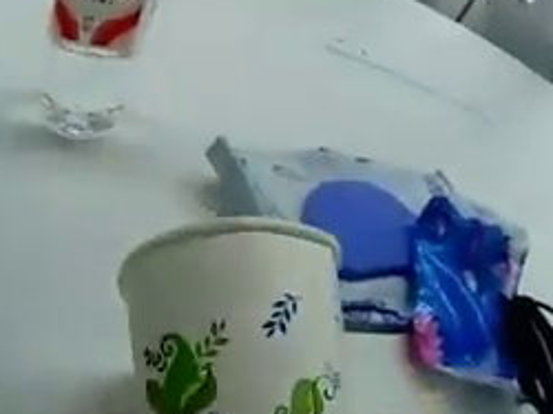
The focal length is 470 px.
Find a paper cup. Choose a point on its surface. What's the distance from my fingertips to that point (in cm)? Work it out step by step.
Where the fingertips would meet: pixel (241, 412), depth ≈ 12.4 cm
Paper cup: pixel (231, 299), depth ≈ 10.7 cm
Forward = object depth - fingertip depth = 10.7 - 12.4 = -1.7 cm
Right of the fingertips ≈ -0.2 cm
Down from the fingertips ≈ -3.5 cm
Total distance = √(forward² + right² + down²) = √((-1.7)² + (-0.2)² + (-3.5)²) = 3.9 cm
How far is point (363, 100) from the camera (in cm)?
45.6
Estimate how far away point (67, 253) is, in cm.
21.3
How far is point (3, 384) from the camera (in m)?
0.161
